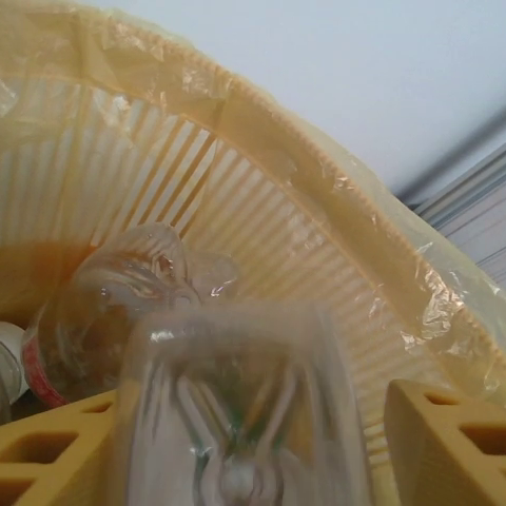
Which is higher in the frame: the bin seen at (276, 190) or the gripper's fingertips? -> The bin seen at (276, 190)
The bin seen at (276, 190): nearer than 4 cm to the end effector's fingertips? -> No
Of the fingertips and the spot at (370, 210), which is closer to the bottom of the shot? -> The fingertips
